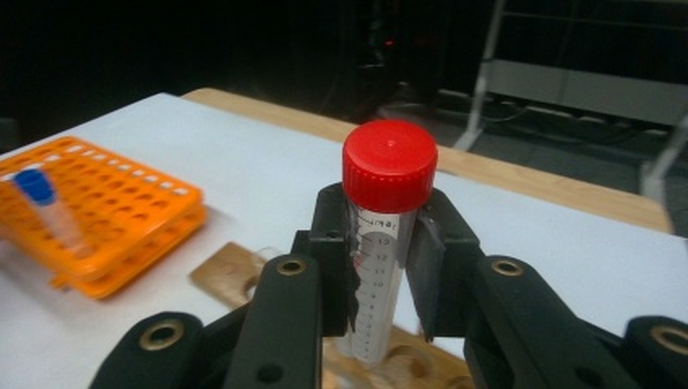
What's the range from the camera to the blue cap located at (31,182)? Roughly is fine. approximately 23 cm
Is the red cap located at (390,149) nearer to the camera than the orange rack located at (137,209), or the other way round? the red cap
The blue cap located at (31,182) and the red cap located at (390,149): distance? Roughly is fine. approximately 27 cm
